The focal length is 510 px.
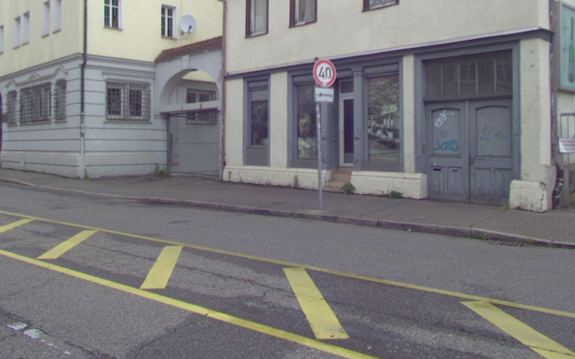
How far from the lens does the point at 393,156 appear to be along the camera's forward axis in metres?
13.4

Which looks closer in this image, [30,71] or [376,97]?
[376,97]

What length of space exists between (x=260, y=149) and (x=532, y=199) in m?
8.13

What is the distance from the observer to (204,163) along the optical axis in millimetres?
22587

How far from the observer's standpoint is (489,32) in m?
11.3

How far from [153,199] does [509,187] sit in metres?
8.46

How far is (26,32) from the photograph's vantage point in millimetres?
21951

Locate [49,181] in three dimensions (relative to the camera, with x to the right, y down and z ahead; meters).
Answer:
(-8.78, 0.07, 18.30)

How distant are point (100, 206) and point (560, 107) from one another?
1061cm

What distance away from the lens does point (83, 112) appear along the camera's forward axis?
1839cm

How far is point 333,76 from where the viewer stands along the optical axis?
439 inches

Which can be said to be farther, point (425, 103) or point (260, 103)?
point (260, 103)

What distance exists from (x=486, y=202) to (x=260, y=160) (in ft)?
23.1

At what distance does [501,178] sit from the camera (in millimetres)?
11637

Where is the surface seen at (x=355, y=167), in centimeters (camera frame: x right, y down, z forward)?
(178, -33, 1394)

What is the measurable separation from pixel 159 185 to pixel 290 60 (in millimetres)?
5980

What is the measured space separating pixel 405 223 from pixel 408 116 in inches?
156

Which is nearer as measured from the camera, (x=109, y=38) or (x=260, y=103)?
(x=260, y=103)

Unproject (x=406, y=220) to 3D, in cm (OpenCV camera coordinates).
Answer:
(221, 73, 994)

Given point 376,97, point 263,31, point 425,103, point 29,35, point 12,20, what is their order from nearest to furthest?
1. point 425,103
2. point 376,97
3. point 263,31
4. point 29,35
5. point 12,20

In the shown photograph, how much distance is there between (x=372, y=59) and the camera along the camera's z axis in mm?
13332

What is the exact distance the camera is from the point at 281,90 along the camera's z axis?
51.1 ft

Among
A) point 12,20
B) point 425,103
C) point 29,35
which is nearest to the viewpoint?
point 425,103
